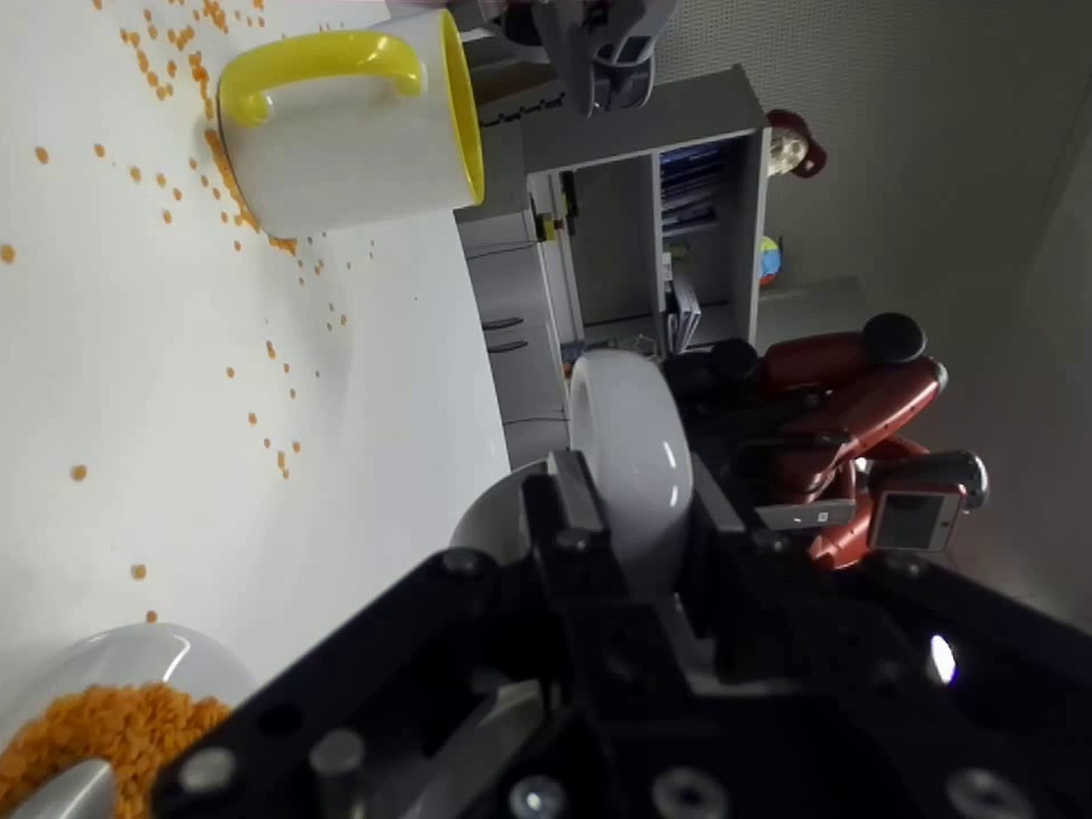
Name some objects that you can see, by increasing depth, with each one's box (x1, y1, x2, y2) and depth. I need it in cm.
- white bowl: [569, 350, 694, 596]; 15.1 cm
- white and yellow mug: [217, 10, 483, 238]; 30.9 cm
- gray shelf cabinet: [457, 67, 769, 342]; 233.0 cm
- gray drawer cabinet: [468, 245, 565, 425]; 256.2 cm

